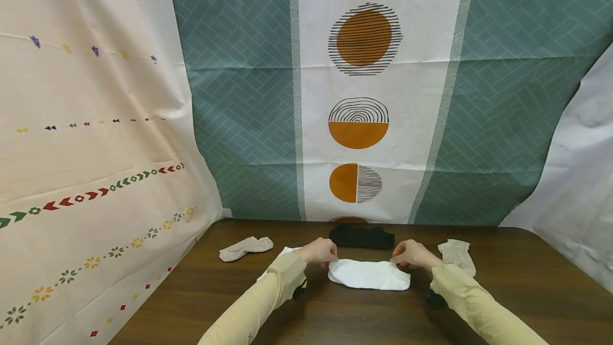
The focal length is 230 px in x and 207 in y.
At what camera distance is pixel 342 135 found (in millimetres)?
601

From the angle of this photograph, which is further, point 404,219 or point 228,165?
point 404,219

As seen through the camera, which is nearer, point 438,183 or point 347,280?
point 347,280

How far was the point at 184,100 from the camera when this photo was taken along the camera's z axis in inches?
21.42

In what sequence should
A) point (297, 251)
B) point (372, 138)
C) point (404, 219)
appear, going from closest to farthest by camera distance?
point (297, 251)
point (372, 138)
point (404, 219)

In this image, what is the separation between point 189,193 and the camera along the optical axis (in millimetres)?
651

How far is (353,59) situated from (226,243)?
25.66 inches

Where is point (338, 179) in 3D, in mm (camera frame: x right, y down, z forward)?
(86, 20, 664)

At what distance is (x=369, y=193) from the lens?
2.215ft

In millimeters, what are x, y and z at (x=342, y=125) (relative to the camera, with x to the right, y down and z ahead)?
(86, -139, 590)

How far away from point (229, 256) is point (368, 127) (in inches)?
20.57

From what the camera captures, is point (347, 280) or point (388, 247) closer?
point (347, 280)

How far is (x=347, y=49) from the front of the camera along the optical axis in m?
0.52

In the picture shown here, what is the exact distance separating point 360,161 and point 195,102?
0.46 meters

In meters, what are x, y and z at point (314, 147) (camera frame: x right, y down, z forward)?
(0.014, -0.080, 0.638)

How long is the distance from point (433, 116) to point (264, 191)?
50.1 cm

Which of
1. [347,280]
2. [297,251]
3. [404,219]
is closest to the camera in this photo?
[297,251]

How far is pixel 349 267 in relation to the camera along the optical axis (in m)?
0.54

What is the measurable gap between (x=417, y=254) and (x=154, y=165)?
0.66m

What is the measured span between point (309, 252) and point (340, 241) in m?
0.23

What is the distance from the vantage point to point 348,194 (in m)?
0.68

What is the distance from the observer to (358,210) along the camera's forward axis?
70.6 cm

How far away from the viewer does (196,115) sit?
57.6cm
